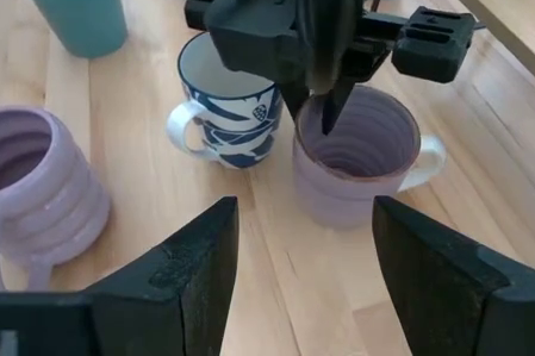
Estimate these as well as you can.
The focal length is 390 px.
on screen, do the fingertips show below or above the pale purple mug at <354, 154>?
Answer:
Below.
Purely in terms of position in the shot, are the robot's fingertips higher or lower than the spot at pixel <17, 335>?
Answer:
Higher.
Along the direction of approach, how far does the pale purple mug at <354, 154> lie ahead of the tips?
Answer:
20.7cm.
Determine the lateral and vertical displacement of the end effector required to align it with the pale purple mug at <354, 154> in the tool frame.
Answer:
5.7cm right, then 6.7cm down.
